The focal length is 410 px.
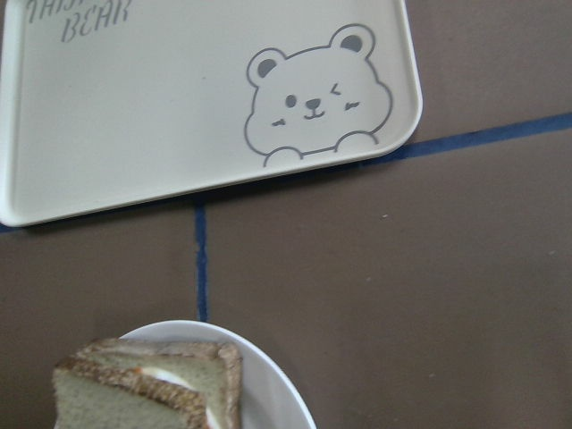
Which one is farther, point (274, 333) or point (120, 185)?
point (120, 185)

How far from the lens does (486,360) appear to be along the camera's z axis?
0.844 feet

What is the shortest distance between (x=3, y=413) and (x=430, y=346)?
0.352 metres

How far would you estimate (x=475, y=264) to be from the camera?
0.269 meters

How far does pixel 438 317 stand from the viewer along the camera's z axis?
26.9 centimetres

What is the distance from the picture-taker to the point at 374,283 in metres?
0.284

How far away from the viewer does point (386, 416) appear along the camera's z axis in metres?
0.266

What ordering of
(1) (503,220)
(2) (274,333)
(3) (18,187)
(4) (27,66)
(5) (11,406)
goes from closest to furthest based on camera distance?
(1) (503,220) → (2) (274,333) → (5) (11,406) → (3) (18,187) → (4) (27,66)

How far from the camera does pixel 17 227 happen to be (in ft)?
1.210

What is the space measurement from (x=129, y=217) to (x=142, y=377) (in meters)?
0.145

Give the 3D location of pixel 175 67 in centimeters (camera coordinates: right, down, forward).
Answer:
(-9.8, -12.8, 36.2)

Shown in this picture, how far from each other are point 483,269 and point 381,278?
0.065 metres

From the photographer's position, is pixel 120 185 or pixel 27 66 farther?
pixel 27 66

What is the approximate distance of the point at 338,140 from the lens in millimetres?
308

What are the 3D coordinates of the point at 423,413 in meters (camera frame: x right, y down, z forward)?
(0.086, 0.127, 0.261)

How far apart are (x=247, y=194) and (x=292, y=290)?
82mm

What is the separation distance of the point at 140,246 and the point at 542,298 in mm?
292

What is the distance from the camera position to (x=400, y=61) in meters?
0.303

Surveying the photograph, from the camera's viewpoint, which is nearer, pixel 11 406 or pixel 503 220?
pixel 503 220

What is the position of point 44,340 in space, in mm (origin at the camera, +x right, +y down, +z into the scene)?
(-205, 108, 349)

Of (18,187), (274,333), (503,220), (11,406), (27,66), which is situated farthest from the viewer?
(27,66)

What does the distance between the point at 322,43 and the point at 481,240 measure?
0.190 metres

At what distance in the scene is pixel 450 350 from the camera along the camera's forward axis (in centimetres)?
26.4
